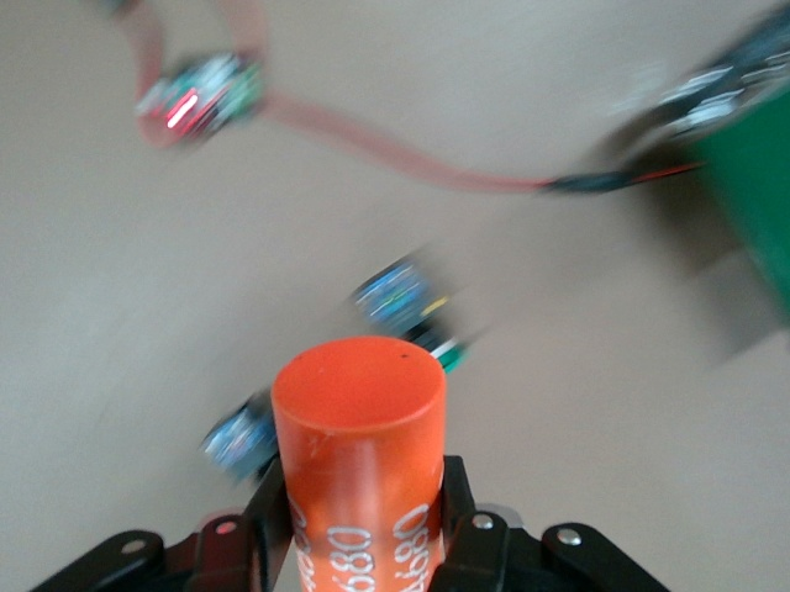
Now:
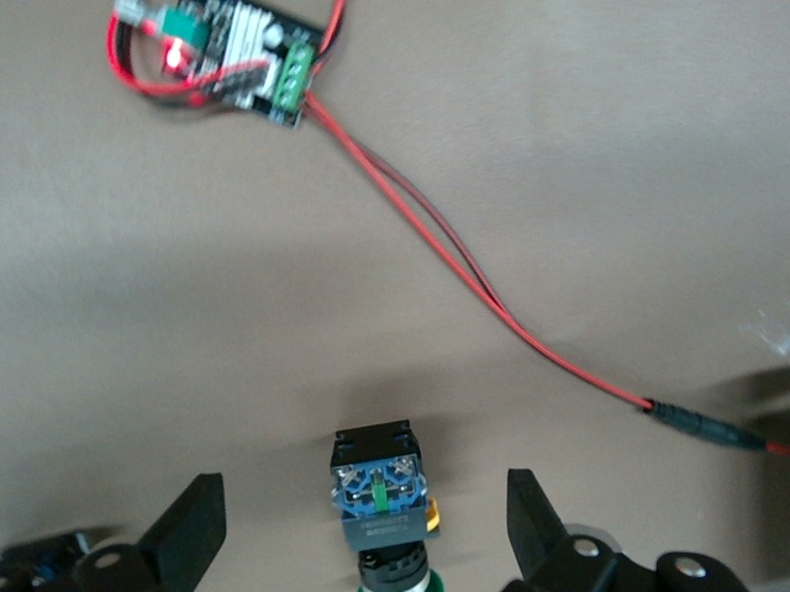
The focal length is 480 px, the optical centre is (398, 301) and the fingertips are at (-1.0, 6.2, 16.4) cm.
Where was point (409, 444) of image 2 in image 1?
[406, 262]
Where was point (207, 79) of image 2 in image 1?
[194, 121]
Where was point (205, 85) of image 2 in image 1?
[194, 125]
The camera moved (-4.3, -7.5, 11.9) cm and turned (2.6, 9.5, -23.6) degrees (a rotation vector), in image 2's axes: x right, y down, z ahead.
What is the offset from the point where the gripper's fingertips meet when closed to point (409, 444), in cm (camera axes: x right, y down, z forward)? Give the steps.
Match in image 1: (406, 262)
Lens distortion: small
Corrected for the turn = (406, 262) rotated by (-2.6, -9.5, 23.6) degrees = (339, 273)
Shift in y = 273 - 444 = -171 px
Pixels from centre = 273 - 301 = -28 px
Depth = (focal length * move down - pixels from centre * move ahead) / shift = (480 * (-7.5) - (-28) * 11.9) / (-171) = (-3600 - (-333.2)) / (-171) = -3266.8 / (-171) = 19.1 cm
Right of the camera = (x - centre x) * depth / focal length = (409 - 398) * 19.1 / 480 = 0.4 cm
Down from the camera = (y - centre y) * depth / focal length = (444 - 301) * 19.1 / 480 = 5.7 cm
Offset = (right, down, depth) - fingertips = (0.4, 5.7, 19.1) - (-1.0, 6.2, 16.4) = (1.4, -0.5, 2.7) cm
Between the fingers? no
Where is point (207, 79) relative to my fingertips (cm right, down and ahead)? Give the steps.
Match in image 1: (194, 121)
Lens distortion: too large to triangulate
Depth by eye ≈ 15.9 cm
Right of the camera = (x - centre x) * depth / focal length = (207 - 398) * 15.9 / 480 = -6.3 cm
Down from the camera = (y - centre y) * depth / focal length = (79 - 301) * 15.9 / 480 = -7.4 cm
Offset = (right, down, depth) - fingertips = (-6.3, -7.4, 15.9) - (-1.0, 6.2, 16.4) = (-5.3, -13.6, -0.5) cm
Between the fingers? no
